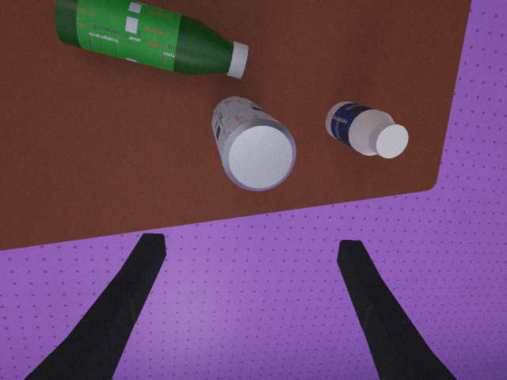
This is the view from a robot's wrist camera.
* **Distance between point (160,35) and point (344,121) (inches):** 7.3
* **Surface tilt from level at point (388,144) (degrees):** 0
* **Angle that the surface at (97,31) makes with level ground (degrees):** 17
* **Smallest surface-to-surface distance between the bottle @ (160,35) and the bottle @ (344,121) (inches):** 4.3
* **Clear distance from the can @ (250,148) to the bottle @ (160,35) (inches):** 0.7
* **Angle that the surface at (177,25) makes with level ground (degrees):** 34
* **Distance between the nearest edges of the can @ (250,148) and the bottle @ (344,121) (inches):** 3.0
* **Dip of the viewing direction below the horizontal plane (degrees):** 65
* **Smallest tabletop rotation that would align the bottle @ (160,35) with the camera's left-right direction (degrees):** 14
